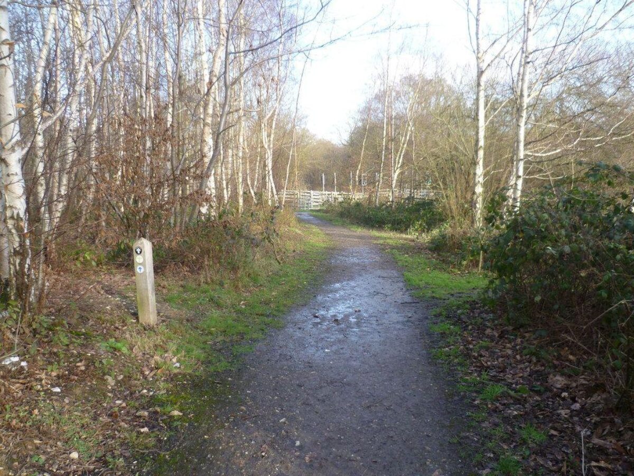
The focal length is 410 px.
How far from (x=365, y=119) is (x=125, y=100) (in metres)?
25.6

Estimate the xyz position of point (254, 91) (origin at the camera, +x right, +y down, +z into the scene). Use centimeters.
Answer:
(-277, -646, 1831)

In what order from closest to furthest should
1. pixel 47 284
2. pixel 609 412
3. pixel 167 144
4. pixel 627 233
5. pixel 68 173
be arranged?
pixel 609 412
pixel 627 233
pixel 47 284
pixel 68 173
pixel 167 144

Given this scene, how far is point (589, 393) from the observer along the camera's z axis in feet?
12.7

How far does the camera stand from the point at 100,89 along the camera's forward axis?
20.7 ft

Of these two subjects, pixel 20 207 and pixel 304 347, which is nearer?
pixel 20 207

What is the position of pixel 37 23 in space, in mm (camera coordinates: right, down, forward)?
(-7223, -5545, 10688)

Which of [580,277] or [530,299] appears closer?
[580,277]

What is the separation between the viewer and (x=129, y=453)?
3256mm

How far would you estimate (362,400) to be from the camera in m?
4.24

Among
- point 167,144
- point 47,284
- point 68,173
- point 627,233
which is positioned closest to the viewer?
point 627,233

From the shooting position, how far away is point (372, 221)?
920 inches

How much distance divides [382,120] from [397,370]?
25.8 metres

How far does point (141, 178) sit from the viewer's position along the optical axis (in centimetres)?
707

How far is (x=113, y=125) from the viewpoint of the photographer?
716cm

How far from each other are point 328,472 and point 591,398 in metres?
2.54

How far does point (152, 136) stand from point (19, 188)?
10.4 feet

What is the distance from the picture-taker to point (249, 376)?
4.75m

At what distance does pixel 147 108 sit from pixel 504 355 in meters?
10.6

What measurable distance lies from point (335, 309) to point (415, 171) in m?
15.4

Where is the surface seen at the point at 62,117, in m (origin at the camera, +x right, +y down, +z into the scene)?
(-3.68, -1.73, 5.97)

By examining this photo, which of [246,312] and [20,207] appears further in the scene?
[246,312]

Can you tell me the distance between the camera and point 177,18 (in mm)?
9133
